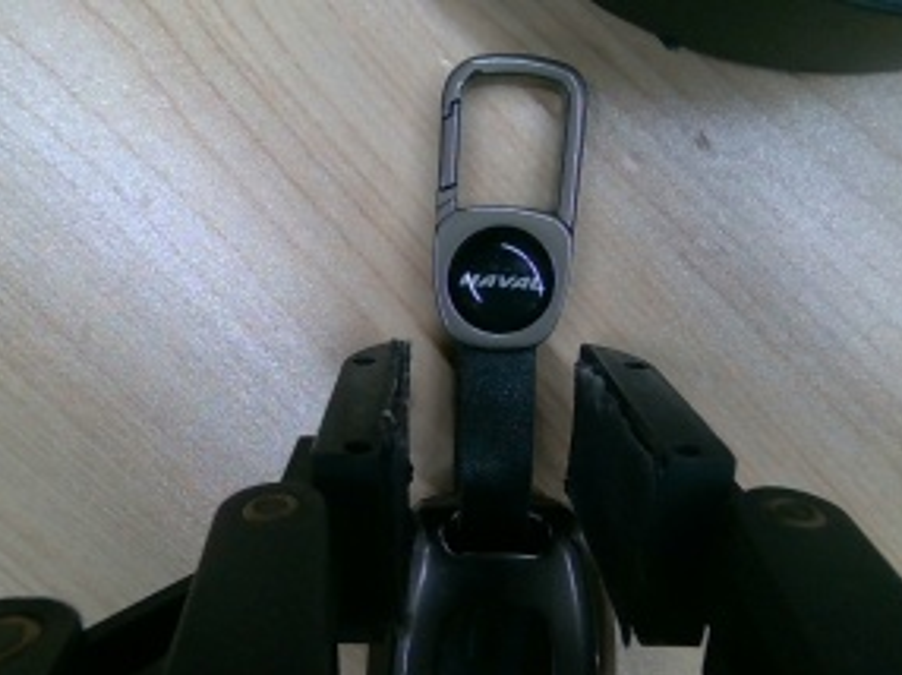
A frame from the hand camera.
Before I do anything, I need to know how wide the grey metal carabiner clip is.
2.1 centimeters.
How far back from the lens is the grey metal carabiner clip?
8.6 centimeters.
